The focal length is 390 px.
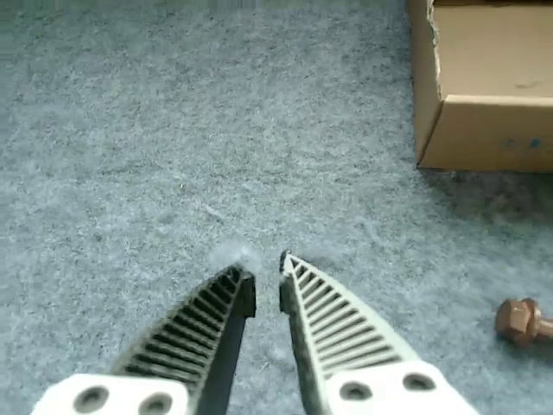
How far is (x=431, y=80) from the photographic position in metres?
0.183

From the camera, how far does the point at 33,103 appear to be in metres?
0.266

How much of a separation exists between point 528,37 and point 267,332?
23.3 centimetres

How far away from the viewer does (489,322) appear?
0.169 m

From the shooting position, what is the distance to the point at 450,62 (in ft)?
0.774

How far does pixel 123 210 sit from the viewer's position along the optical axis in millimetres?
217

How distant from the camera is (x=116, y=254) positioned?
0.673ft

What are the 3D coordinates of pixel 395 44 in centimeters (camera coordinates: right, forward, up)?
(7.6, 25.1, 10.5)

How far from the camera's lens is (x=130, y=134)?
24.2cm

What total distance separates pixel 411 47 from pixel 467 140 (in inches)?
3.80

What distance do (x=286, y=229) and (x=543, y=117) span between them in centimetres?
12.2

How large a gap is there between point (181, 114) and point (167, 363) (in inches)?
7.41

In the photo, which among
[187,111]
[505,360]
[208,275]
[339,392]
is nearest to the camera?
[339,392]

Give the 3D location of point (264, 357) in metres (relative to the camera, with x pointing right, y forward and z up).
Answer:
(-0.005, 0.173, -0.066)

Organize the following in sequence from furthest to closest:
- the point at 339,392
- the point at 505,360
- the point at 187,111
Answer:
the point at 187,111 → the point at 505,360 → the point at 339,392

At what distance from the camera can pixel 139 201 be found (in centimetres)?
21.9

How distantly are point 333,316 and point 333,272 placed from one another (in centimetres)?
9.4

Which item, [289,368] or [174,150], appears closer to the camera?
[289,368]

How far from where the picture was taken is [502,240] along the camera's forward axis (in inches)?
7.27

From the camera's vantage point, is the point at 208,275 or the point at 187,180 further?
the point at 187,180

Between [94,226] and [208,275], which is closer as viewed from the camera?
[208,275]

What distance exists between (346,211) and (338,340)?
0.120 m

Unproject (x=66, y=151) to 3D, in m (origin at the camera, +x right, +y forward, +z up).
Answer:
(-0.130, 0.242, 0.035)
